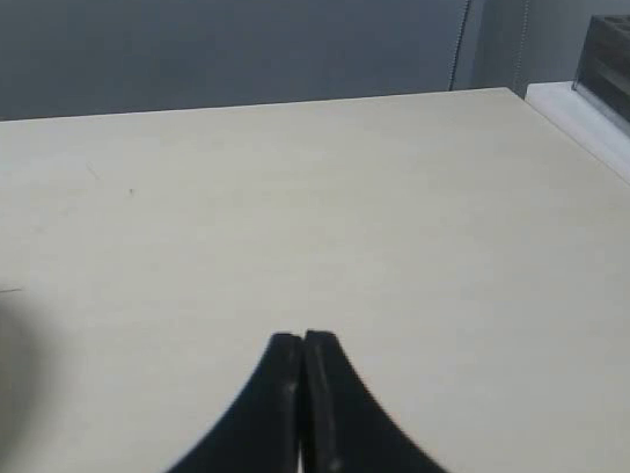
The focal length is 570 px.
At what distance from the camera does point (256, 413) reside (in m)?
0.084

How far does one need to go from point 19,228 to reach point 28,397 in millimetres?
178

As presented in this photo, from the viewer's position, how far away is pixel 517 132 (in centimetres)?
61.6

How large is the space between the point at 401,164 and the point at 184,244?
0.755ft

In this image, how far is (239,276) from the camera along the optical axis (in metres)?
0.416

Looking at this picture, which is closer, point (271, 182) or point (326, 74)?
point (271, 182)

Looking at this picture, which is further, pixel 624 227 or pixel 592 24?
pixel 592 24

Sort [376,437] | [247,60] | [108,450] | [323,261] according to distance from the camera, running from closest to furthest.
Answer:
[376,437] < [108,450] < [323,261] < [247,60]

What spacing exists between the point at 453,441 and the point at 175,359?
0.551ft

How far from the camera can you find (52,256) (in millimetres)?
430

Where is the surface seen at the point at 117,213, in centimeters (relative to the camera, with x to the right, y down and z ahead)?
(-16.6, -1.9, 47.8)

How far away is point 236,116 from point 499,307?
378 mm

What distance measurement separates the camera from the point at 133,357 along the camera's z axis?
0.353m

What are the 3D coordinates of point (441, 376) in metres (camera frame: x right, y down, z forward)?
(0.076, 0.083, 0.346)

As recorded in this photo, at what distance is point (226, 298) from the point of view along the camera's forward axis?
0.398 meters

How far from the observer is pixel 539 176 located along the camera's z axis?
53.9 centimetres

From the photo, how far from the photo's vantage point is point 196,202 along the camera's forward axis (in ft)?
1.629

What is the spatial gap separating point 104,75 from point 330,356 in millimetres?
840

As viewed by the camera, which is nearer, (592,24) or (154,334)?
(154,334)

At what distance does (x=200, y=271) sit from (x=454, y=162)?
11.01 inches

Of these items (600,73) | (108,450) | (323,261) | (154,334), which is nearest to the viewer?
(108,450)

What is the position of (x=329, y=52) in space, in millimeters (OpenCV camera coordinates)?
(23, -291, 897)

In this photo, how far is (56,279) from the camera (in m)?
0.408
